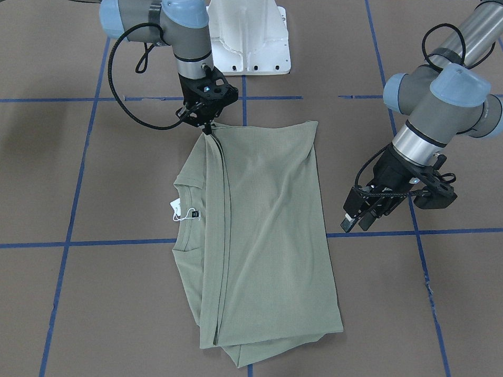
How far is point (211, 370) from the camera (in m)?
0.72
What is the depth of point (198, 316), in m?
0.75
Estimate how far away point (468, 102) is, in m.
0.53
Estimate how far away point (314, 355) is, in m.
0.73
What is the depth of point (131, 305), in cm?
76.1
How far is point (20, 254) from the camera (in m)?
0.80
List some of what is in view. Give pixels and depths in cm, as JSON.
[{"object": "olive green long-sleeve shirt", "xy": [252, 250], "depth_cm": 80.6}, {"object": "white shirt neck tag", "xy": [175, 205], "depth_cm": 85.2}]
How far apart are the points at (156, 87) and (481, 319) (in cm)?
97.9
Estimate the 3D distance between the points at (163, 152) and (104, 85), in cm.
27.7
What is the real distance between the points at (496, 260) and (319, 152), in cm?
48.2
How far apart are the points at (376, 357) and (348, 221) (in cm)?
29.9
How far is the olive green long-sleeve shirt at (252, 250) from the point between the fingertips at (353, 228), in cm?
23.1
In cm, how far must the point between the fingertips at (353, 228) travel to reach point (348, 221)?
4.4
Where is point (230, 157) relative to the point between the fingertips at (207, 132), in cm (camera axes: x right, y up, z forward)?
5.7, -6.1, 0.3
